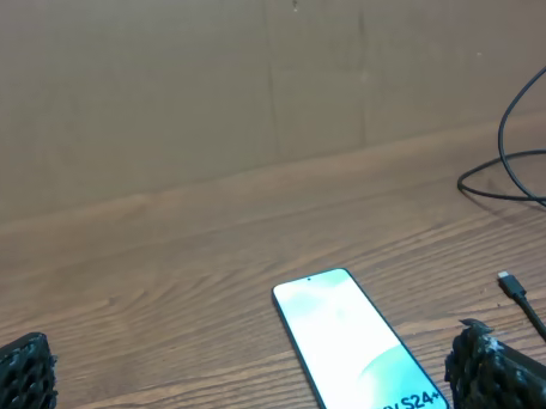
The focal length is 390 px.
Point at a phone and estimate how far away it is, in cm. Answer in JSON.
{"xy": [376, 390], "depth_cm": 25.3}
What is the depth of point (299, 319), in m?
0.318
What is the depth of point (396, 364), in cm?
26.7
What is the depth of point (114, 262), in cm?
44.6
